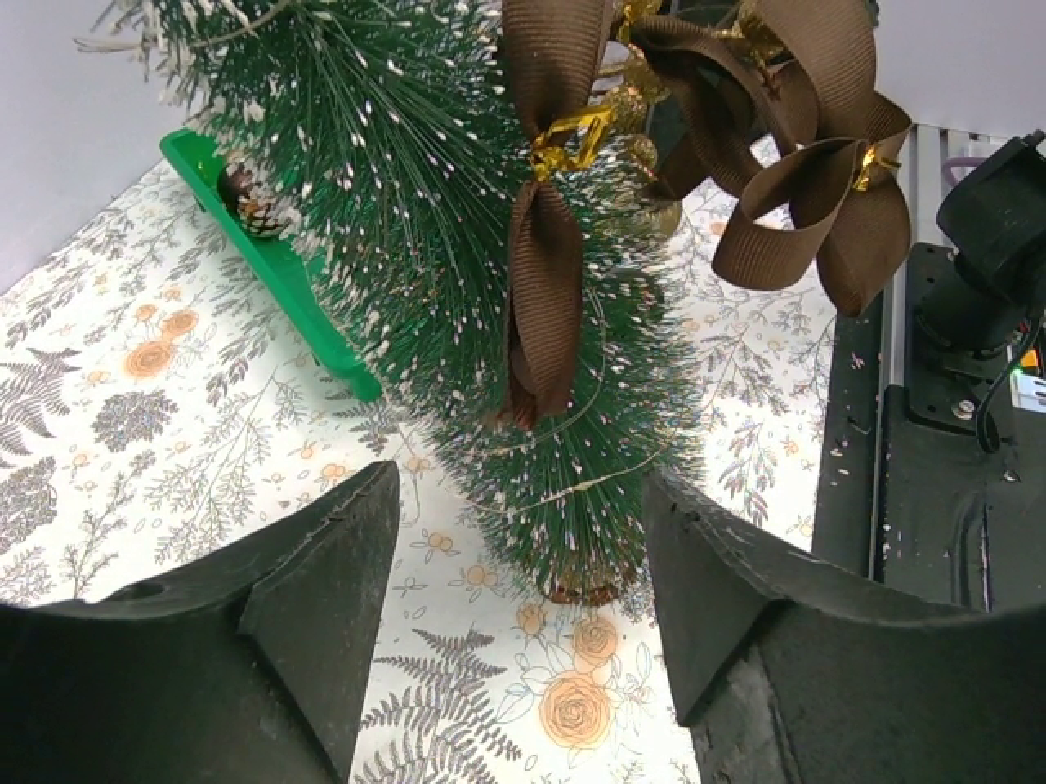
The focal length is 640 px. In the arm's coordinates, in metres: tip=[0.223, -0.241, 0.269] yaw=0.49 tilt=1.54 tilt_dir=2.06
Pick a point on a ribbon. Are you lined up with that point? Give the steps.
Ribbon: pixel (796, 105)
Spot straight below the gripper: (540, 721)
Gap right in the picture ≈ 0.066 m
Gap up in the picture ≈ 0.064 m
Picture right, in the arm's axes = (cos(yaw), sin(yaw)) = (cos(0.49), sin(0.49)) = (0.882, 0.471)
Picture up, in the arm's axes = (-sin(yaw), cos(yaw)) = (-0.471, 0.882)
Move = gap right · picture right + gap up · picture up = 0.066 · (0.882, 0.471) + 0.064 · (-0.471, 0.882) = (0.028, 0.088) m
Goal = tip + move = (0.223, -0.241) + (0.028, 0.088) = (0.251, -0.153) m
Distance to move = √(0.028² + 0.088²) = 0.092 m
Lined up (within 0.02 m)? 0.092 ≥ 0.02, so no
